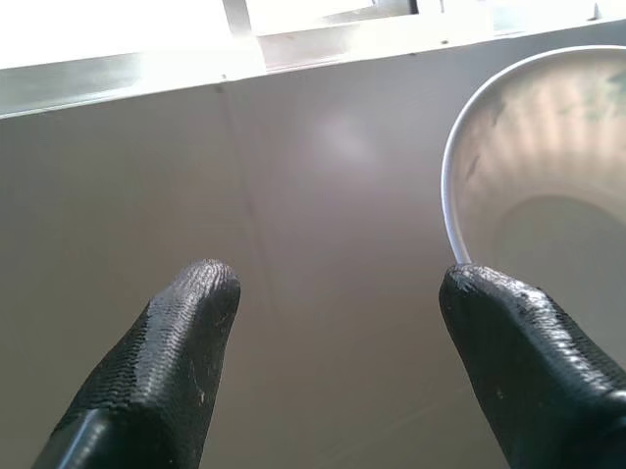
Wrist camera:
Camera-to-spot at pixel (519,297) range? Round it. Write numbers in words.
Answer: Seven centimetres.
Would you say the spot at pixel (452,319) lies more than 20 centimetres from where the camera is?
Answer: No.
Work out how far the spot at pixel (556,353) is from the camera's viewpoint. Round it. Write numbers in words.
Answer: Six centimetres.
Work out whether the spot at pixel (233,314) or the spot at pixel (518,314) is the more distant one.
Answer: The spot at pixel (233,314).
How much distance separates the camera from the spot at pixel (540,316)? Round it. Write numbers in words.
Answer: Seven centimetres.
